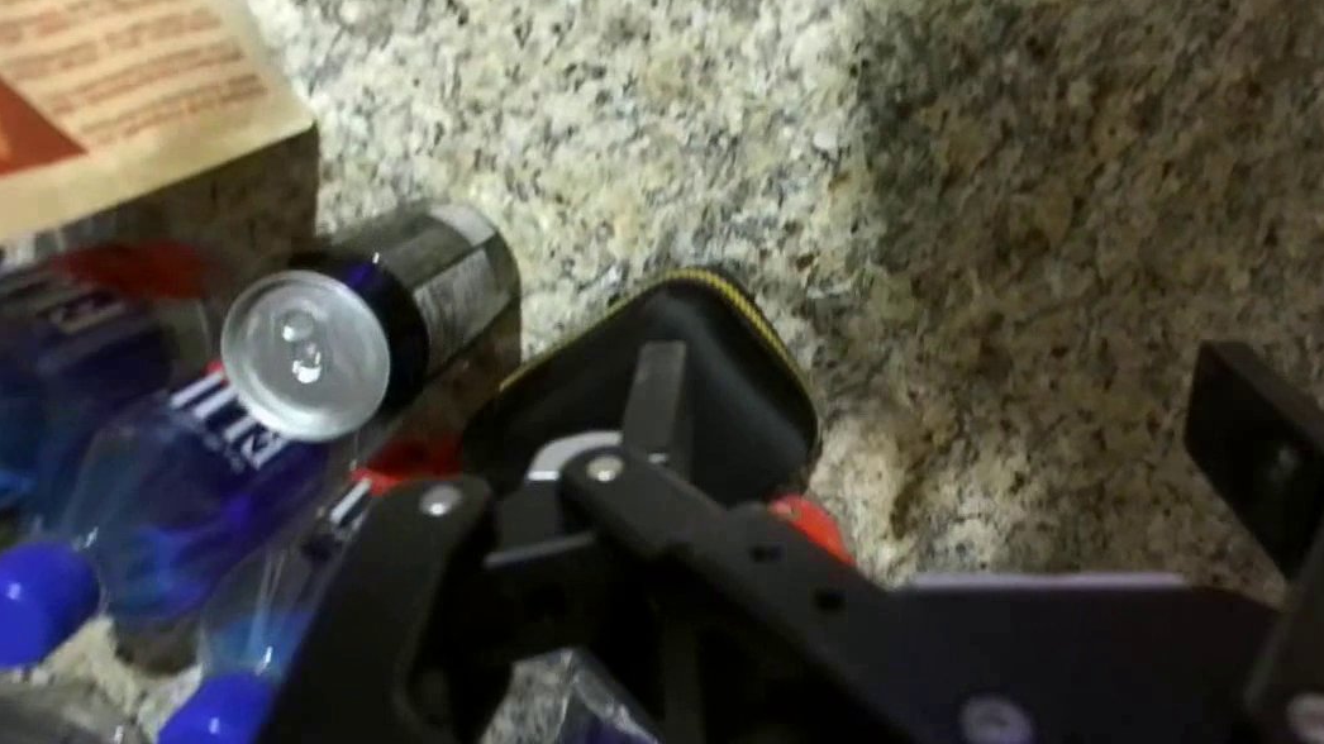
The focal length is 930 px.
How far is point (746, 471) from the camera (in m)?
0.400
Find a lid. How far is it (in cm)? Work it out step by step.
Position in the image: (303, 334)
Edge pixels: (267, 277), (346, 435)
Span in the image = √((346 - 267)² + (435 - 277)²) = 177 px
Real span ≈ 5.7 cm
Distance = focal length × real span / span in the image = 930 × 5.7 / 177 = 29.9 cm
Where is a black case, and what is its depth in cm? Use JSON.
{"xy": [561, 397], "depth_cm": 39.5}
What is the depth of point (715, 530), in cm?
9.6
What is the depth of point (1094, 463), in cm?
43.3
